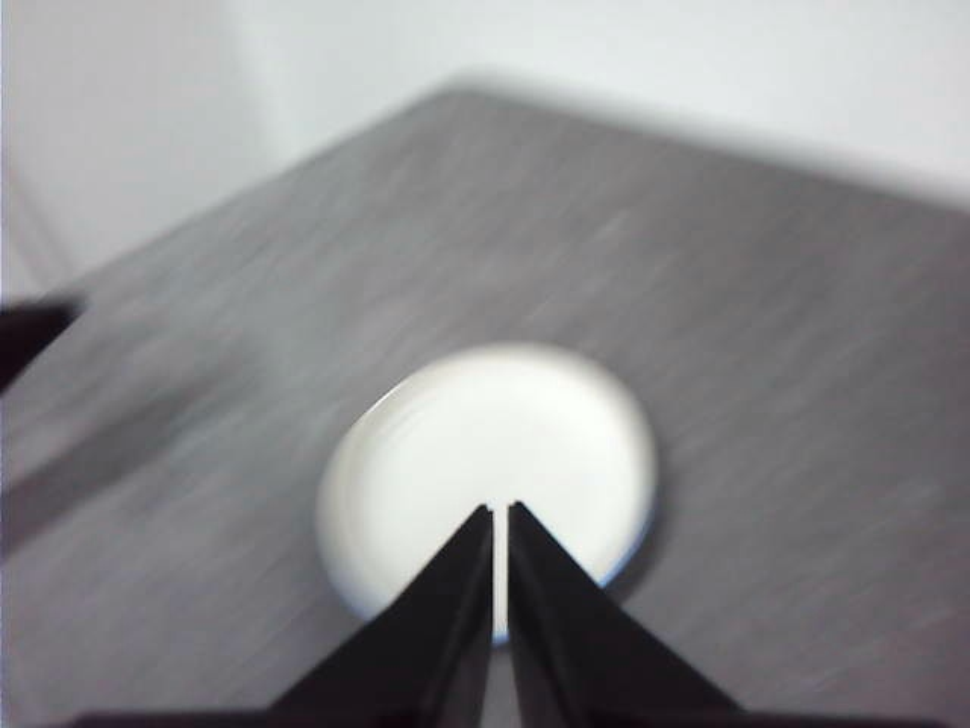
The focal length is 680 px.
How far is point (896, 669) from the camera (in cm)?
34.5
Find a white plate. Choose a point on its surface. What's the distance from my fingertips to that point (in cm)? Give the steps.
Where the fingertips would meet: pixel (502, 526), depth ≈ 12.3 cm
White plate: pixel (496, 425), depth ≈ 49.2 cm
Forward = object depth - fingertip depth = 49.2 - 12.3 = 36.9 cm
Right of the fingertips ≈ -0.2 cm
Down from the fingertips ≈ 1.6 cm
Total distance = √(forward² + right² + down²) = √(36.9² + (-0.2)² + 1.6²) = 36.9 cm
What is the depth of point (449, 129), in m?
0.875
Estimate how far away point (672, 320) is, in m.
0.564
